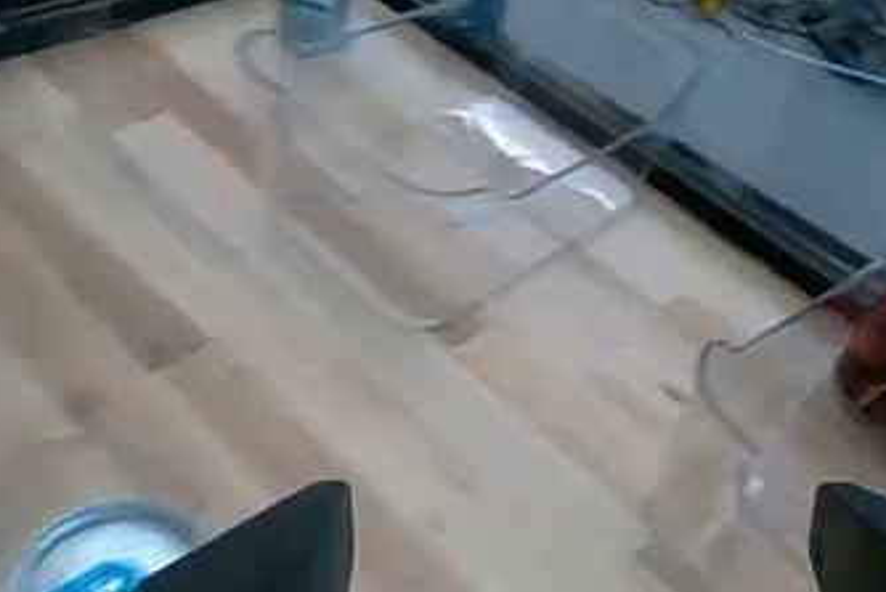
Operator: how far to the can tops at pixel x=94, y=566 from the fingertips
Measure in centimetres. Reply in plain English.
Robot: The gap is 17.1 cm.
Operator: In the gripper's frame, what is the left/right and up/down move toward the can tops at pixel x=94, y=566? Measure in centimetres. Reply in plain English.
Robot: Shift 11.9 cm left and 7.3 cm down.
